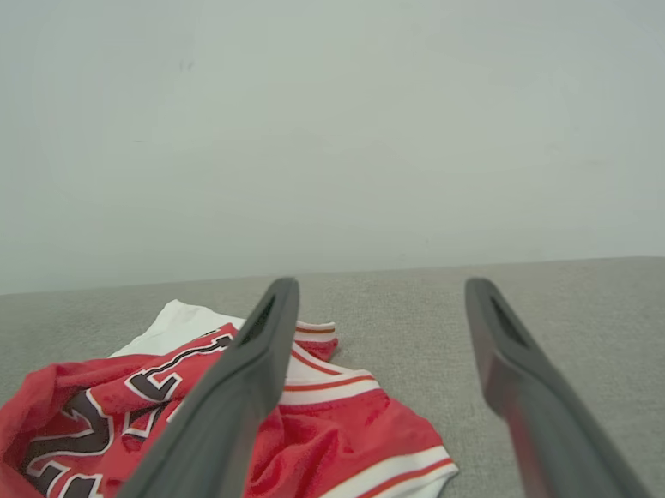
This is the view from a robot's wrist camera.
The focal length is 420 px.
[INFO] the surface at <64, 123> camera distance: 67.1cm
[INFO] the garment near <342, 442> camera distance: 20.8cm
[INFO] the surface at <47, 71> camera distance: 64.4cm
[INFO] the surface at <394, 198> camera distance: 62.4cm
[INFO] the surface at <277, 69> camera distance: 58.6cm
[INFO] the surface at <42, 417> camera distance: 23.3cm
